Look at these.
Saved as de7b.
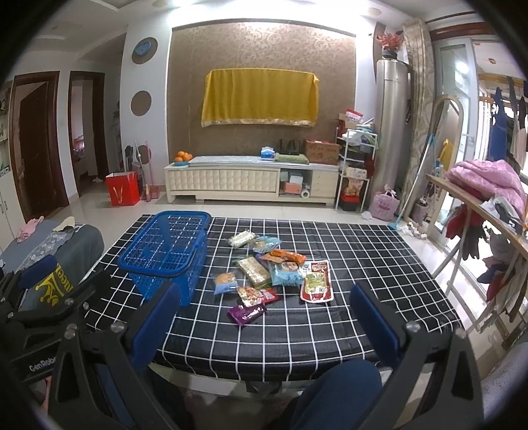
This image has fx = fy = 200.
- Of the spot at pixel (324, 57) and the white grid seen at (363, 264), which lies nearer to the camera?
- The white grid seen at (363, 264).
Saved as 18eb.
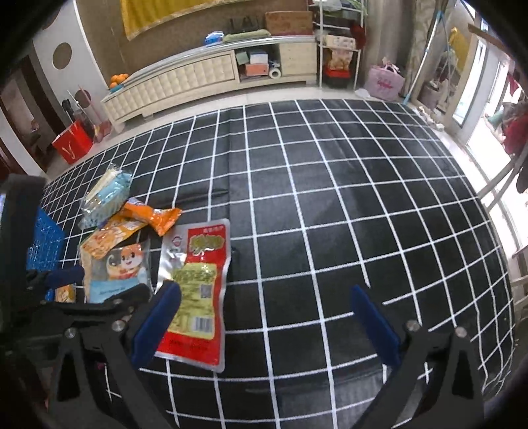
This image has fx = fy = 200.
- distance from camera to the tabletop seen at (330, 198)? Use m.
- 0.23 metres.
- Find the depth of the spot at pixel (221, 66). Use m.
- 1.08 metres.
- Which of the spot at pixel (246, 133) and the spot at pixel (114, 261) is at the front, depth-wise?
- The spot at pixel (114, 261).
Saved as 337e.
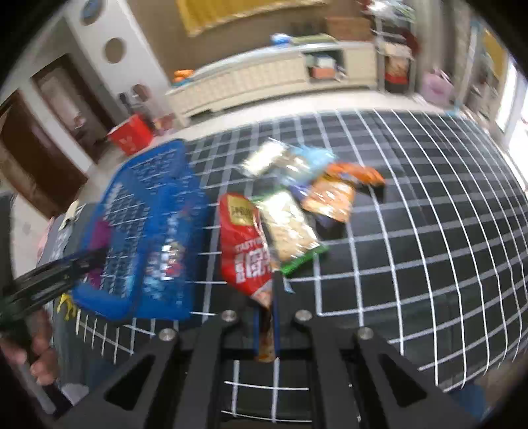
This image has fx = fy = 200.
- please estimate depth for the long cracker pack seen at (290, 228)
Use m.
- 0.28 metres.
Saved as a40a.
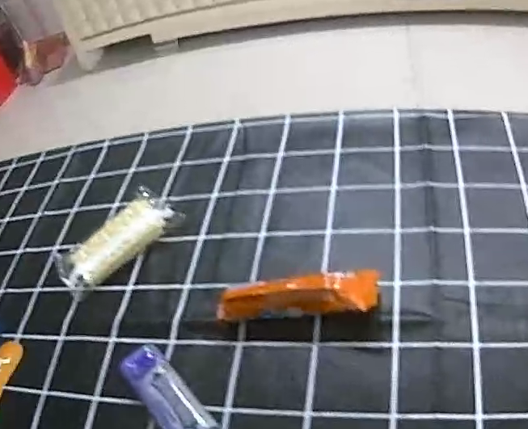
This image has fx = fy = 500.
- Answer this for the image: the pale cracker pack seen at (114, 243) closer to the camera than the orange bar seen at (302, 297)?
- No.
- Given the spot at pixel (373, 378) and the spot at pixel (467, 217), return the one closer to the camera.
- The spot at pixel (373, 378).
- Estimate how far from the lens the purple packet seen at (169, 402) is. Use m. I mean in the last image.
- 0.28 metres.
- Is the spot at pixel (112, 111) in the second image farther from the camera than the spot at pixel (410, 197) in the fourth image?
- Yes.
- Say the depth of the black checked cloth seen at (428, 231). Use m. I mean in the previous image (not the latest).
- 0.23 metres.
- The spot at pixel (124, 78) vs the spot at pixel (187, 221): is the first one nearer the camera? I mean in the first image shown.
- No.
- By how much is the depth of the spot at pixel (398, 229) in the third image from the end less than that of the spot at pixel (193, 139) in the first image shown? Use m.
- 1.81 metres.
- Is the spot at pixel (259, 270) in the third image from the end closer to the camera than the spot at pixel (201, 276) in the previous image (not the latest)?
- Yes.
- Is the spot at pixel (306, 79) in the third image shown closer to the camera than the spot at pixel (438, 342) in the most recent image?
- No.
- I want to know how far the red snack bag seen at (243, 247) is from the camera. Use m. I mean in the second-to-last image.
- 0.09 metres.
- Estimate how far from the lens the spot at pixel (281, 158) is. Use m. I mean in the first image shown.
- 1.83 metres.
